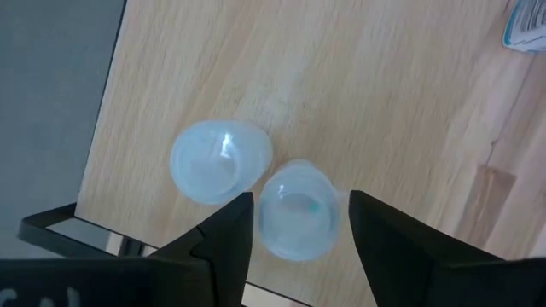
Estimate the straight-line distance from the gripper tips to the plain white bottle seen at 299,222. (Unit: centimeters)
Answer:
Approximately 1.1cm.
